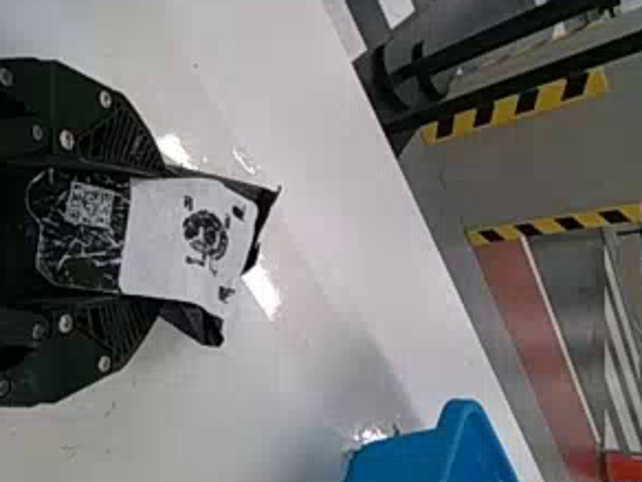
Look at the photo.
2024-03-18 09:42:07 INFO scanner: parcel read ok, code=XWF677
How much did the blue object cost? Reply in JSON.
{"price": null, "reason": "can't tell from the photo"}
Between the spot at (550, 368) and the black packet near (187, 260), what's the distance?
Approx. 3.78 meters.
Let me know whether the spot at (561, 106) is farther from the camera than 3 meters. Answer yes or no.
No.
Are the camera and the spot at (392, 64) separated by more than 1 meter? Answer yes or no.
Yes.
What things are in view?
In view are a black gripper, a black packet with a white label, a white table, part of a blue object, and yellow-and-black striped tape.
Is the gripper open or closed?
The gripper is partly closed, with its jaws on either side of a packet.
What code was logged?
The logged code was XWF677.
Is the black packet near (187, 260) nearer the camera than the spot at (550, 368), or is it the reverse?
The black packet near (187, 260).
